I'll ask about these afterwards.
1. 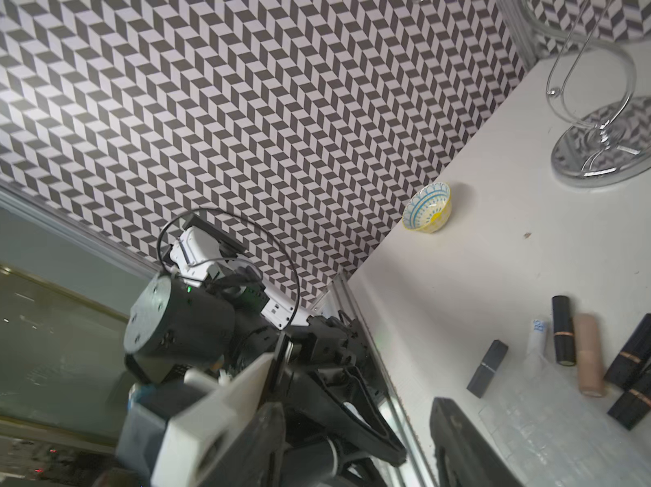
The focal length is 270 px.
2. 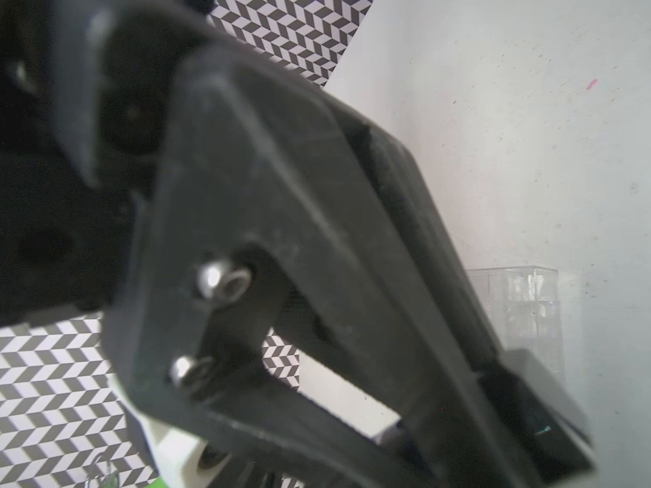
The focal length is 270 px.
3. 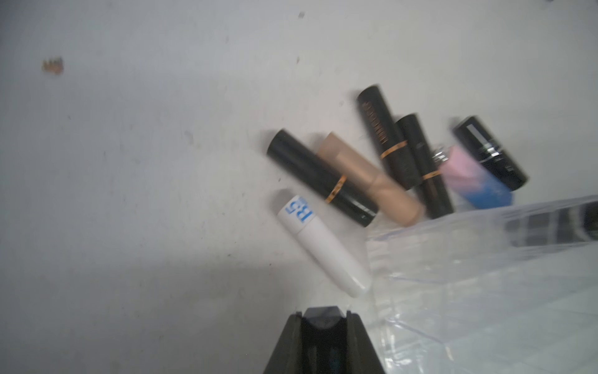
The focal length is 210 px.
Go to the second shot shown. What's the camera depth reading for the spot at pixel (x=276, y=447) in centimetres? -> About 4.6 cm.
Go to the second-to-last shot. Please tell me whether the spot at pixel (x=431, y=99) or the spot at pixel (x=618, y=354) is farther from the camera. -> The spot at pixel (x=431, y=99).
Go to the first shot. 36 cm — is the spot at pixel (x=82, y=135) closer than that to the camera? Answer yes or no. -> No.
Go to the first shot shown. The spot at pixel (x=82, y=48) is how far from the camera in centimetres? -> About 50.7 cm.
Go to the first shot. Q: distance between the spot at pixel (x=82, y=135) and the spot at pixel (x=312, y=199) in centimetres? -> About 46.4 cm.
